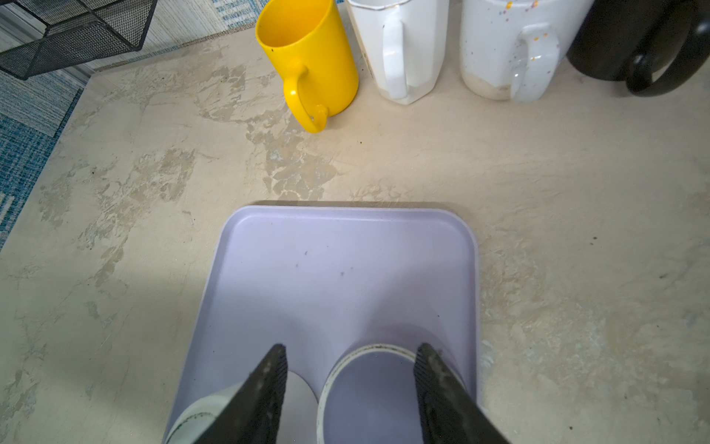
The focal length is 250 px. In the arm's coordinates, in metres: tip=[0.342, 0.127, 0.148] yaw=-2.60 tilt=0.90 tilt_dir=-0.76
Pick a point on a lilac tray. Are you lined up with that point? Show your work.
Lilac tray: pixel (346, 250)
Going straight down, the gripper lands at: (374, 351)
Offset right in the image: about -0.044 m
Offset up in the image: about 0.078 m
Image right, in the arm's axes = (cos(yaw), sin(yaw)) = (cos(-2.60), sin(-2.60)) = (-0.857, -0.516)
Image up, in the arm's axes = (-sin(yaw), cos(yaw)) = (0.516, -0.857)
Move = offset right * image right + offset up * image up = -0.044 * (-0.857, -0.516) + 0.078 * (0.516, -0.857) = (0.078, -0.044) m
New position = tip + move = (0.342, 0.127) + (0.078, -0.044) = (0.420, 0.083) m
Length of the move = sqrt(0.078^2 + (-0.044)^2) = 0.090 m
Lined up (within 0.02 m)? 0.090 >= 0.02, so no
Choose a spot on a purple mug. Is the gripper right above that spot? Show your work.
Purple mug: pixel (369, 400)
Going straight down, the gripper lands at: (374, 351)
Offset right in the image: about -0.005 m
Offset up in the image: about -0.022 m
Image right, in the arm's axes = (cos(yaw), sin(yaw)) = (cos(-2.60), sin(-2.60)) = (-0.857, -0.516)
Image up, in the arm's axes = (-sin(yaw), cos(yaw)) = (0.516, -0.857)
Move = offset right * image right + offset up * image up = -0.005 * (-0.857, -0.516) + (-0.022) * (0.516, -0.857) = (-0.007, 0.021) m
New position = tip + move = (0.342, 0.127) + (-0.007, 0.021) = (0.335, 0.148) m
Length of the move = sqrt((-0.007)^2 + 0.021^2) = 0.022 m
Lined up (within 0.02 m)? 0.022 >= 0.02, so no
